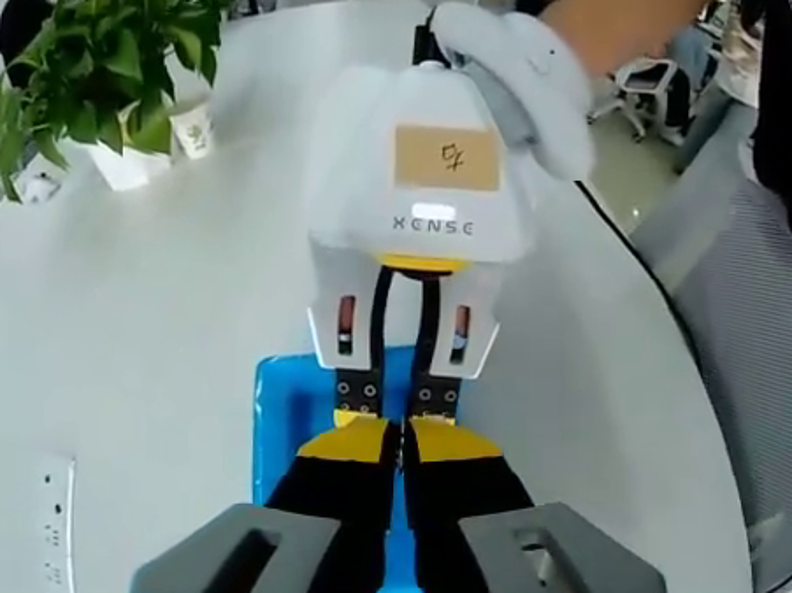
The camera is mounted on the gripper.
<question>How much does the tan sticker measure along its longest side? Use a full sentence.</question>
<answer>Tip to tip, the tan sticker measures about 25 mm.</answer>
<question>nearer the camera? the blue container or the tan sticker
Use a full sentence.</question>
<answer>Of the blue container and the tan sticker, nearest the camera position is the tan sticker.</answer>
